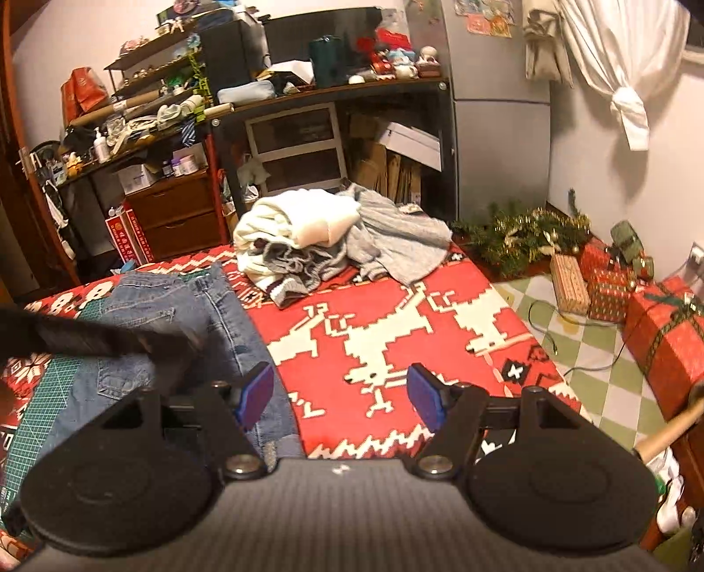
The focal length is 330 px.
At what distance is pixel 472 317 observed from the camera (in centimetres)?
31.4

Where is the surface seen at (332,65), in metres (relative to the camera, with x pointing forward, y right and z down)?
(1.093, -0.068, -0.880)

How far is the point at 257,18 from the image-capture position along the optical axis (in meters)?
1.16

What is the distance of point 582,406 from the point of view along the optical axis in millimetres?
204

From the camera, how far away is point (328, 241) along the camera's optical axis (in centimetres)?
40.3

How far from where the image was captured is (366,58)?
51.13 inches

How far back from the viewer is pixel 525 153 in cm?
126.0

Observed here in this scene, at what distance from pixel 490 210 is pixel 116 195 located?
2.22 metres

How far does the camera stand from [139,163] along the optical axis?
1.31m

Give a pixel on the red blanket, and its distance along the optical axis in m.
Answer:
[396, 334], 0.314 m

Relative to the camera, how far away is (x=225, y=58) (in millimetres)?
1050

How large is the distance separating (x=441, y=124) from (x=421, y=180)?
0.29 metres

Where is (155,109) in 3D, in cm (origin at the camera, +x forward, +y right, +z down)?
(128.0, -100.2, -91.3)

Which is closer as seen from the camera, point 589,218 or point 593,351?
point 593,351

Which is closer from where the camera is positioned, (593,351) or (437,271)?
(437,271)

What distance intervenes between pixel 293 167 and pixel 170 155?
0.68 meters

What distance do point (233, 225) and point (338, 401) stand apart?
4.591ft

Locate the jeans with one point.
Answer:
(184, 325)

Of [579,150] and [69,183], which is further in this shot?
[69,183]
